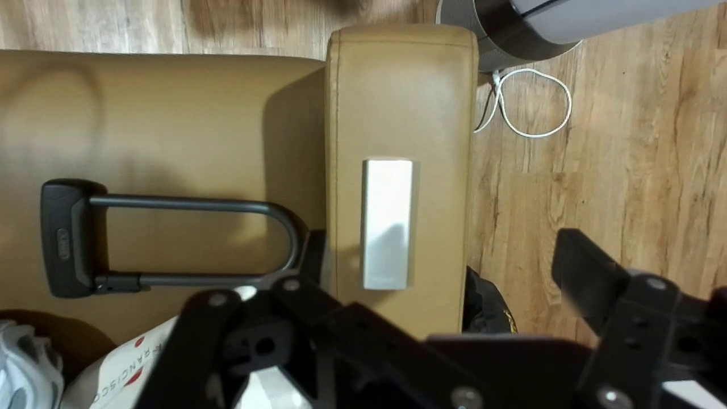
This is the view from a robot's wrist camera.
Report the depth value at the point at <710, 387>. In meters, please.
It's 0.111 m away.
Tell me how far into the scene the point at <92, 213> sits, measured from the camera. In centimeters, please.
About 49.1 cm from the camera.
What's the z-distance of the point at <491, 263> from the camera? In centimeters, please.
The camera is 108.2 cm from the point at <491, 263>.
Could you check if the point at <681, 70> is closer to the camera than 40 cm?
no
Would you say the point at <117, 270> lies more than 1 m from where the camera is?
no
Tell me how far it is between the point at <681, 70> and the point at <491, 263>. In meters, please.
The distance is about 0.638 m.
